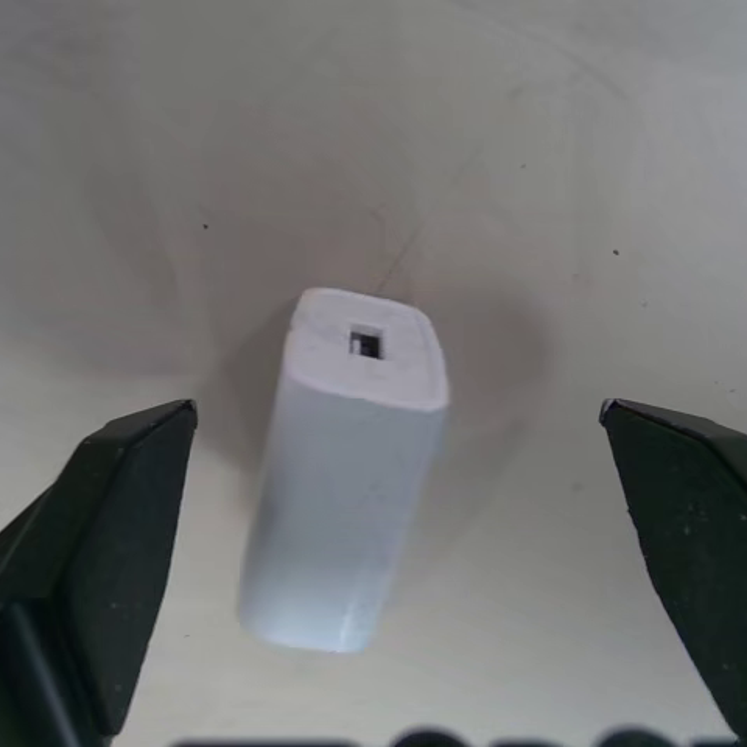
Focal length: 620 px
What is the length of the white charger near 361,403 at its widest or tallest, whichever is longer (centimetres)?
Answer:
about 6 cm
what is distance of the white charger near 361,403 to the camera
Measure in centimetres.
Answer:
about 8 cm
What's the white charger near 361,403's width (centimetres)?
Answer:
about 2 cm
